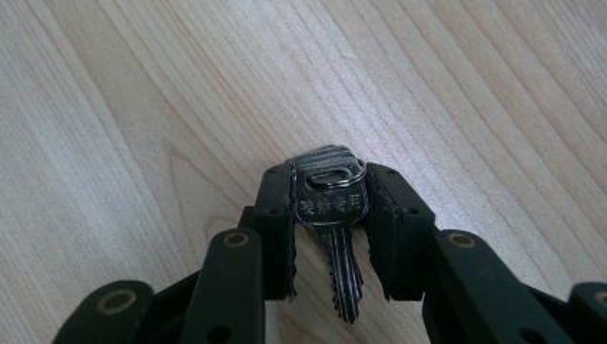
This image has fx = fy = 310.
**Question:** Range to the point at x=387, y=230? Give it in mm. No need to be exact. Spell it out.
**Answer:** seventy-six millimetres

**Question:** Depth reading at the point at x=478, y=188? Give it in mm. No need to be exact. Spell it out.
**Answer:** one hundred twelve millimetres

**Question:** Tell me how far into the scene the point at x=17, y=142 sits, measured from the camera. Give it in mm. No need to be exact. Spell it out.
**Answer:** one hundred fifteen millimetres

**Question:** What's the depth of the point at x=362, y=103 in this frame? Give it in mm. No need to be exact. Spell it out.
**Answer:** one hundred fourteen millimetres

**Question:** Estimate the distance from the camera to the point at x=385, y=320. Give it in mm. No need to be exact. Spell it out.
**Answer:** one hundred nine millimetres

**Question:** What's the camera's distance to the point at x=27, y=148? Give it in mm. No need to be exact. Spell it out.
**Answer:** one hundred fifteen millimetres

